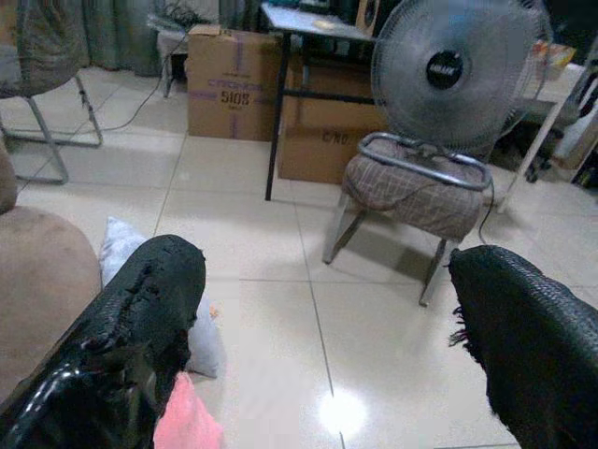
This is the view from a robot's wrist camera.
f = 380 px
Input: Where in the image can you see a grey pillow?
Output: (122, 245)
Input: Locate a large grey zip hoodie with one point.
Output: Not visible
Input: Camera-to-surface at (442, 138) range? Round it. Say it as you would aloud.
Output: One hundred thirteen centimetres
